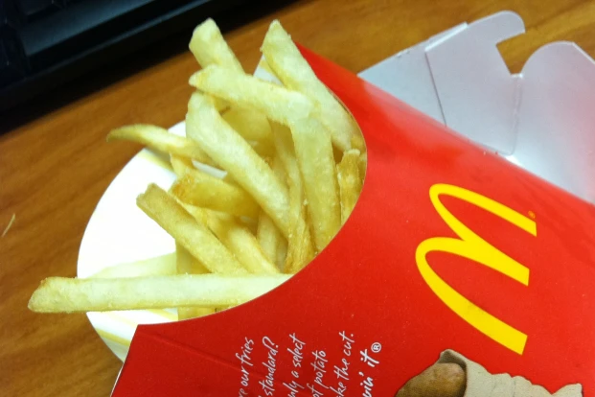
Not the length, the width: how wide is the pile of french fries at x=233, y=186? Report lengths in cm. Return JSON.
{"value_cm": 8}
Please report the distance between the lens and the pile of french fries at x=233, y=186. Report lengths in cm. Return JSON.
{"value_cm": 21}
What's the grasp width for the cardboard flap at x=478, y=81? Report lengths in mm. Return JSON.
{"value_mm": 29}
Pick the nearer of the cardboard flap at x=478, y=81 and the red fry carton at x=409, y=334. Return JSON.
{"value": "red fry carton"}
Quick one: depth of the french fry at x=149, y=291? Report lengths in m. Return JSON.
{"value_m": 0.18}
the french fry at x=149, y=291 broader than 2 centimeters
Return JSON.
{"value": false}
